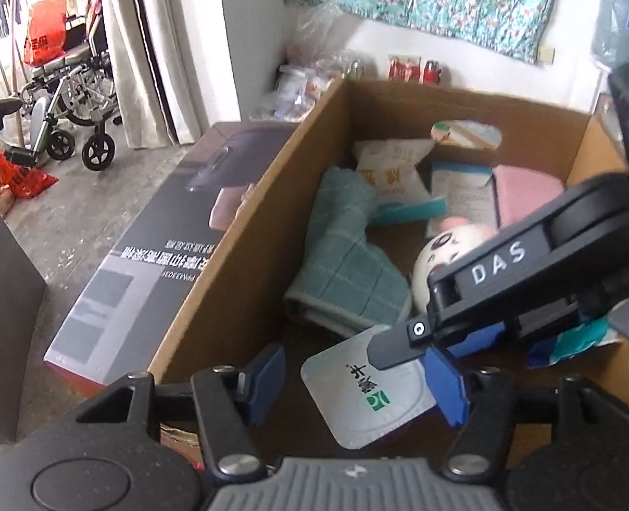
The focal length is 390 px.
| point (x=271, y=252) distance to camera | 28.0 centimeters |
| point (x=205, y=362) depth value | 20.6 centimeters |
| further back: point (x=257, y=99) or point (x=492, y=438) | point (x=257, y=99) |
